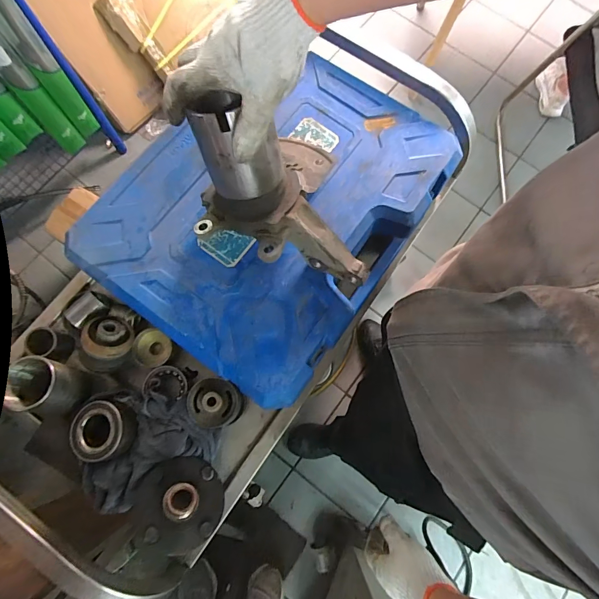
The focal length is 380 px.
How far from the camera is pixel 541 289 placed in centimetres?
17.8

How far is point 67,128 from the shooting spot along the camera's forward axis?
1324 mm

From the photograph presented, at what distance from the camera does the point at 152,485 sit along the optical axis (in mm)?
531

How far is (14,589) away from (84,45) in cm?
165.1

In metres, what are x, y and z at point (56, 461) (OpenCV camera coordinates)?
(-0.366, 0.243, 0.566)

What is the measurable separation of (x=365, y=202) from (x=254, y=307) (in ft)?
0.75

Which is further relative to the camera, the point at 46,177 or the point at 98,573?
the point at 46,177

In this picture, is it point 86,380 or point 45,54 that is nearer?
point 86,380

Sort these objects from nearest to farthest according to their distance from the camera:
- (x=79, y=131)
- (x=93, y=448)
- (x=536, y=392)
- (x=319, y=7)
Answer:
1. (x=536, y=392)
2. (x=319, y=7)
3. (x=93, y=448)
4. (x=79, y=131)

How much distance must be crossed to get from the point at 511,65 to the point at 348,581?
2076mm

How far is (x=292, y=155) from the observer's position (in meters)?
0.50

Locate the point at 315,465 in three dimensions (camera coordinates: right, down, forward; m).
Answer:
(0.054, 0.560, 1.273)

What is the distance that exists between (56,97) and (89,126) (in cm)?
15.5

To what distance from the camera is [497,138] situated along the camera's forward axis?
1.60 m

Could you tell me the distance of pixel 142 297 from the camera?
1.697 feet

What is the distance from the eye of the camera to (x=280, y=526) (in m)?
1.18

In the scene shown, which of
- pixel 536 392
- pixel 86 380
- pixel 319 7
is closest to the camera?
pixel 536 392

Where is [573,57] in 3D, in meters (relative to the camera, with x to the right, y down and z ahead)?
(0.896, -0.794, 1.232)

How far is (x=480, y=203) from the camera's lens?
1506 millimetres

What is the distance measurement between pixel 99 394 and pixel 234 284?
0.914 ft

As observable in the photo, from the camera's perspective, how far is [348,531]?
3.822ft

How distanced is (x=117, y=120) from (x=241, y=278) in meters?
1.43
